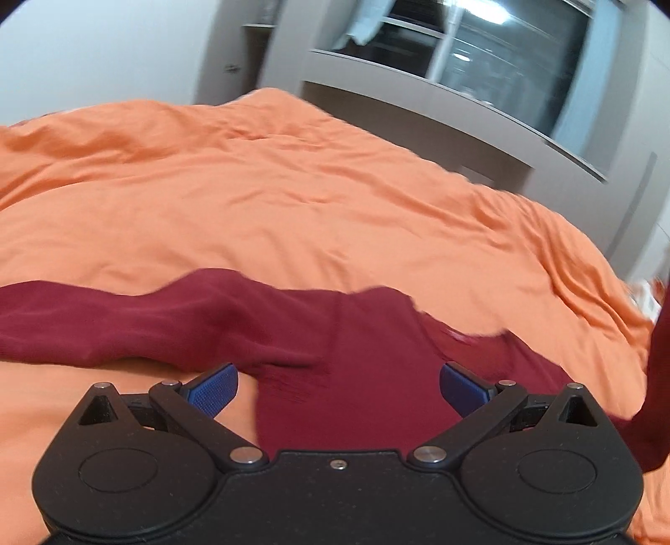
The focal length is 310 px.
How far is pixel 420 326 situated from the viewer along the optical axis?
0.37 m

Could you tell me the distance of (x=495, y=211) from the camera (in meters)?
0.75

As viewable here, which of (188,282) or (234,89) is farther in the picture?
(234,89)

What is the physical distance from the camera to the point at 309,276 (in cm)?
41.2

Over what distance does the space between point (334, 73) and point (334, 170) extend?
1.04m

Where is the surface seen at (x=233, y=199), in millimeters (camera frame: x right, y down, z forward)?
(-184, -156, 510)

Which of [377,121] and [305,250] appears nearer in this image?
[305,250]

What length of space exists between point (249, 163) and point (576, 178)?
67.23 inches

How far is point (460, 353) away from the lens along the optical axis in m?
0.37

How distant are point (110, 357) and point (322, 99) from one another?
6.166ft

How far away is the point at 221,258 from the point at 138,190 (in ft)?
0.76

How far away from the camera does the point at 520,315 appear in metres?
0.50

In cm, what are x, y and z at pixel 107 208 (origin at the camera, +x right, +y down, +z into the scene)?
(-33.5, -11.6, 35.1)

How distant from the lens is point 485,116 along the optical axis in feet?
4.38

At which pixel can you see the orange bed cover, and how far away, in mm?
(251,201), 537 mm

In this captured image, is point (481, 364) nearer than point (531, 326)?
Yes

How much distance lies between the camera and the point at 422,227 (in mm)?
675

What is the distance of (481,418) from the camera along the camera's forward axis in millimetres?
74

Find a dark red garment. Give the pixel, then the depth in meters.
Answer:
(235, 323), 0.280 meters
